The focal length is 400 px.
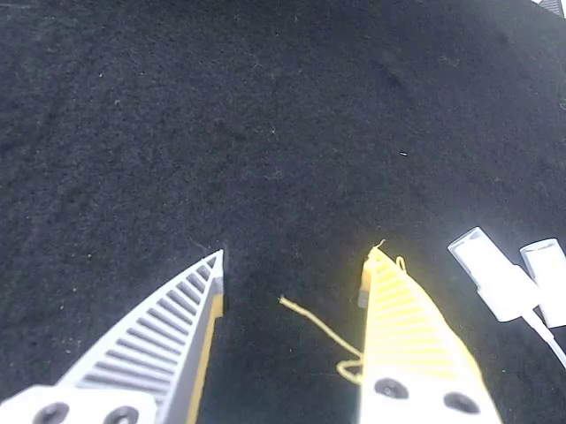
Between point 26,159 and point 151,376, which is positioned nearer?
point 151,376

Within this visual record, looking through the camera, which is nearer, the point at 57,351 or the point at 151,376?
the point at 151,376

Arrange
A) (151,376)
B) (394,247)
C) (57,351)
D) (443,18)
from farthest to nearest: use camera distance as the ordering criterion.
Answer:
(443,18)
(394,247)
(57,351)
(151,376)

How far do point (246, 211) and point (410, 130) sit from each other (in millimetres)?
110

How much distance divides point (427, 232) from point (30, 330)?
17.3cm

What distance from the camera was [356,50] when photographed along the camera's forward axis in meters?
0.236

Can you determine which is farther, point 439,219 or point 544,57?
point 544,57

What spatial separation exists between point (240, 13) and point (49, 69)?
10.2 cm

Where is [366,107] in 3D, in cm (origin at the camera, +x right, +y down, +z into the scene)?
(5.1, -5.4, 22.0)

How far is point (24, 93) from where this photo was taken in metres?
0.165

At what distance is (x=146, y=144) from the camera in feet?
0.565

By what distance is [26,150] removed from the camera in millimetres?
156

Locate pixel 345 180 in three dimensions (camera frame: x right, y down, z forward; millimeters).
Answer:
(36, -13, 197)

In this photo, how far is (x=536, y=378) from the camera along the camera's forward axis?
186mm

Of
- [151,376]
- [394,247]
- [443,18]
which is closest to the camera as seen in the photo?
[151,376]

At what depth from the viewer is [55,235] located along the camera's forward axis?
0.147 metres

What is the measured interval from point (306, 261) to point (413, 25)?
7.20 inches

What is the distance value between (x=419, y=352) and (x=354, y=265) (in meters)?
0.091

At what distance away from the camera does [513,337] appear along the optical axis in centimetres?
19.1

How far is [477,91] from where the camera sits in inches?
10.02

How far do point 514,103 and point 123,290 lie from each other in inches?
10.19

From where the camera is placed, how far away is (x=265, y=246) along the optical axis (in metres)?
0.172

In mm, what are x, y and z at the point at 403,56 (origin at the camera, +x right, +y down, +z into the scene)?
(80, -91, 246)
